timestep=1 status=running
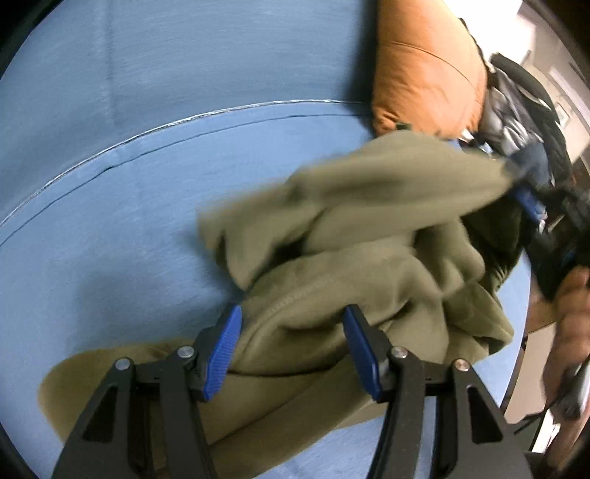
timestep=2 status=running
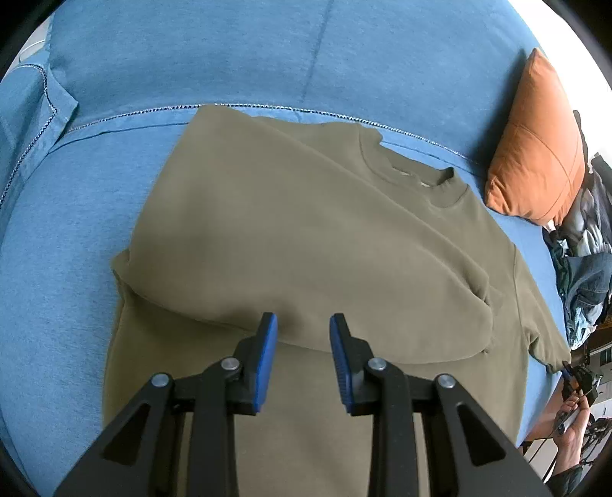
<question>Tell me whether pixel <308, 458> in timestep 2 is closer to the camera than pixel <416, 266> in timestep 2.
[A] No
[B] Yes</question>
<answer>[B]</answer>
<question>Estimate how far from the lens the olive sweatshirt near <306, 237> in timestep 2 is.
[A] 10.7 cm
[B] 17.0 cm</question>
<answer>[B]</answer>
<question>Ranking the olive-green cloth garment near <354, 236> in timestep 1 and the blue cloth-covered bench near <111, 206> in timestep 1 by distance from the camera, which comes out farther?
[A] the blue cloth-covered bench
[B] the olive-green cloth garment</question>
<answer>[A]</answer>
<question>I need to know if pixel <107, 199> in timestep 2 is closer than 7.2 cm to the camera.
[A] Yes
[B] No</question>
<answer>[B]</answer>
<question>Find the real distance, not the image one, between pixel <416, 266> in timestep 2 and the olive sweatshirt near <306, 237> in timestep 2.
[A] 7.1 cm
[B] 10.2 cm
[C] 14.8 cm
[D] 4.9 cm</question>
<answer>[B]</answer>
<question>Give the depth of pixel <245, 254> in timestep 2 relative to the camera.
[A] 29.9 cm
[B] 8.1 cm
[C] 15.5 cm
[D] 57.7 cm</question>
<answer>[C]</answer>
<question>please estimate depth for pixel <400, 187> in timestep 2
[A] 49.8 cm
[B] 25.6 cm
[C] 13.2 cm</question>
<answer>[B]</answer>
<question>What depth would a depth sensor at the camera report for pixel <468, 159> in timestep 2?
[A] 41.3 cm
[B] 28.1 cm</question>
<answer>[A]</answer>
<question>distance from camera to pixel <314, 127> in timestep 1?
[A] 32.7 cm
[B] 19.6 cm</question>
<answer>[A]</answer>
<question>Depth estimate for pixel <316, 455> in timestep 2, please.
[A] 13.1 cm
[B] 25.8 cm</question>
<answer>[A]</answer>
